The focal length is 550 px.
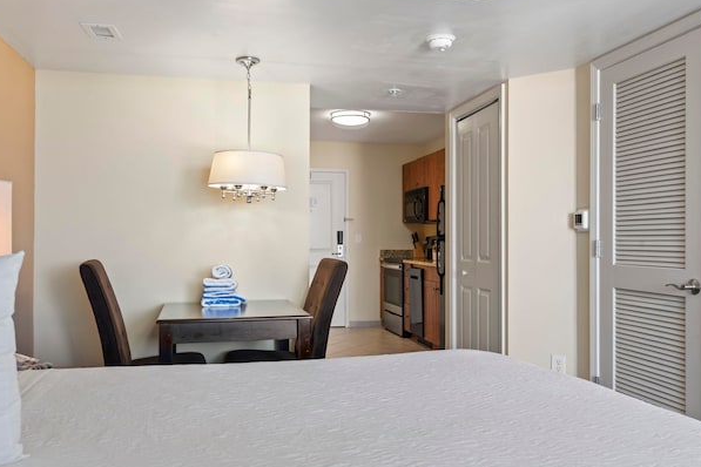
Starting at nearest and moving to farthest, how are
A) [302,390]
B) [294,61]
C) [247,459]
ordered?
[247,459]
[302,390]
[294,61]

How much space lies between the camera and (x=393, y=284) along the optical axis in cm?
654

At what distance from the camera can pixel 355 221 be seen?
273 inches

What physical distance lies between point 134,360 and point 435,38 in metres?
2.44

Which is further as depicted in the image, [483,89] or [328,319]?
[483,89]

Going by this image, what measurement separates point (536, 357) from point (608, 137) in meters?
1.45

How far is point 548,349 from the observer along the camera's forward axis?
3.56 meters

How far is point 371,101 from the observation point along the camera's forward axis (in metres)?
4.22

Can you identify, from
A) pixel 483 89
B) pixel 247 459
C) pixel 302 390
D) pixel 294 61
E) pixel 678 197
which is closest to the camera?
pixel 247 459

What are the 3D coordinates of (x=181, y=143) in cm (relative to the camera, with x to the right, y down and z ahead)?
(-112, -59, 359)

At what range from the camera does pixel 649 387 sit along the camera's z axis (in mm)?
2920

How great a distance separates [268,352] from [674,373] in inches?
85.5

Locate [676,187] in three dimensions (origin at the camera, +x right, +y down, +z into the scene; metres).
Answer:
(1.62, -0.23, 2.74)

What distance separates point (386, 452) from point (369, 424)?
0.54 ft

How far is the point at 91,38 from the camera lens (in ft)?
9.42

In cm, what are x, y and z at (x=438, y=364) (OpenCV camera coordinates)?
(28, 42, 177)

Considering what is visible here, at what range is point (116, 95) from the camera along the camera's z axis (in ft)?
11.6

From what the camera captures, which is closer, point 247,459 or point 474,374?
point 247,459

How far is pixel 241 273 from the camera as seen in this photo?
3.66m

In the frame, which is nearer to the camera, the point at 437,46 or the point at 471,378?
the point at 471,378

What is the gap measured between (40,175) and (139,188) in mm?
599

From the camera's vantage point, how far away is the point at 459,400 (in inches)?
53.7

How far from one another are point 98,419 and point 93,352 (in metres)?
2.55
